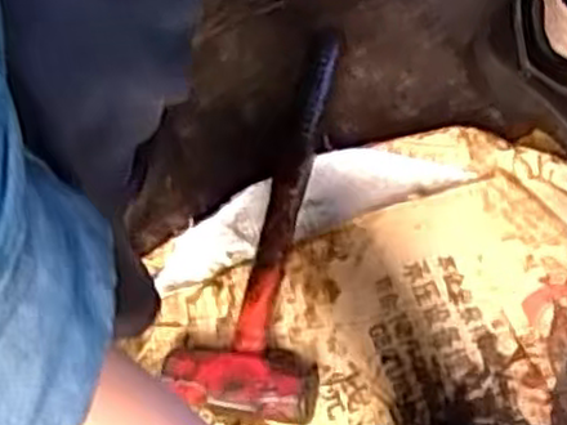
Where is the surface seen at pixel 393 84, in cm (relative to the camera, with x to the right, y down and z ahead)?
(9.4, -10.8, 79.1)

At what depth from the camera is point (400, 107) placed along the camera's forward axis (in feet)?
2.563

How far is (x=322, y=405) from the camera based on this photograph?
66.8 centimetres

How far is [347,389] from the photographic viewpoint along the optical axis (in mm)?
669

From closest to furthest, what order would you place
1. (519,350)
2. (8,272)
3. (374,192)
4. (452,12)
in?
(8,272), (519,350), (374,192), (452,12)

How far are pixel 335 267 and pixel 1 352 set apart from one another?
1.395 ft

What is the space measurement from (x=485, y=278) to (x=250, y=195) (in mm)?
194

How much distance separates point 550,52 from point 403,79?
137mm

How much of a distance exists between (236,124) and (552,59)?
254 mm

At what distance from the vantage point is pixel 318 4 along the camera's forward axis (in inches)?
32.26

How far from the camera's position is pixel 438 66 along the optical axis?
0.797 m

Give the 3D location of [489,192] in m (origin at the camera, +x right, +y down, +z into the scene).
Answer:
(0.153, -0.015, 0.691)

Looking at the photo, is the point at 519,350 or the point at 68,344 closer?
the point at 68,344

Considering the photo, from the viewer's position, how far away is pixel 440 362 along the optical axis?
0.654m

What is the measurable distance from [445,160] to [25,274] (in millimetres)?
474

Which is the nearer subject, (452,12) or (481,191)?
(481,191)

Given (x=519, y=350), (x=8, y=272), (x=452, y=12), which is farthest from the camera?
(x=452, y=12)

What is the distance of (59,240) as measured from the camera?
0.311m

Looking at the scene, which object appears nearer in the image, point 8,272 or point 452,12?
point 8,272

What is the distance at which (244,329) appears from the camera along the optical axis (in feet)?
2.188

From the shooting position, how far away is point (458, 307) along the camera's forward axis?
666 mm

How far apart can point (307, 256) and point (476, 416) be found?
6.79 inches

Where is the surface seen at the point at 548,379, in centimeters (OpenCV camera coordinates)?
(18.8, 11.9, 65.3)
